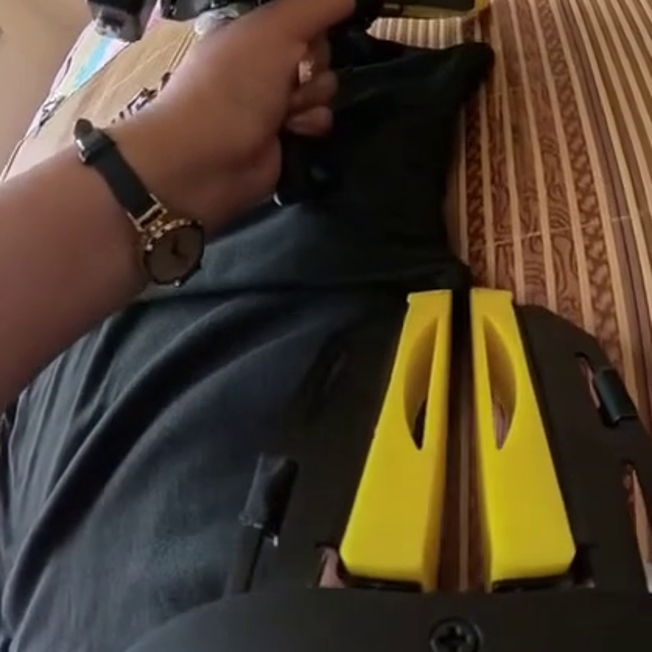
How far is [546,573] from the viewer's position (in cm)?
5.4

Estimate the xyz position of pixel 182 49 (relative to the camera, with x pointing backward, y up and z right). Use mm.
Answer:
(-452, 316, -187)

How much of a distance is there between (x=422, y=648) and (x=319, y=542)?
2.5cm

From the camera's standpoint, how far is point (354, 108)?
20.3 cm

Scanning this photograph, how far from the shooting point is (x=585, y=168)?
153 millimetres

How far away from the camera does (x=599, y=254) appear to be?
14.0 centimetres

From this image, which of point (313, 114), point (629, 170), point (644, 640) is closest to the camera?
point (644, 640)

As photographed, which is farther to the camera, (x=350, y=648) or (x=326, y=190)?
(x=326, y=190)

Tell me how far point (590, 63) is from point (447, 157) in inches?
3.63

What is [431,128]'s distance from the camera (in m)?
0.19

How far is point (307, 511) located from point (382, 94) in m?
0.20

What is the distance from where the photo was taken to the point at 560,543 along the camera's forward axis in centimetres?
5.6

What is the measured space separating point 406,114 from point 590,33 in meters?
0.12

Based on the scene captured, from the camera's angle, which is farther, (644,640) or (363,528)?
(363,528)

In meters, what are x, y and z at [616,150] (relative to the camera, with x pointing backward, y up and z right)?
(-0.146, 0.076, 0.120)

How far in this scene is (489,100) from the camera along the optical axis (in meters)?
0.19

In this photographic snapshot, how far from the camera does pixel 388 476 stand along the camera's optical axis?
0.07m

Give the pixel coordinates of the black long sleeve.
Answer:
(176,444)
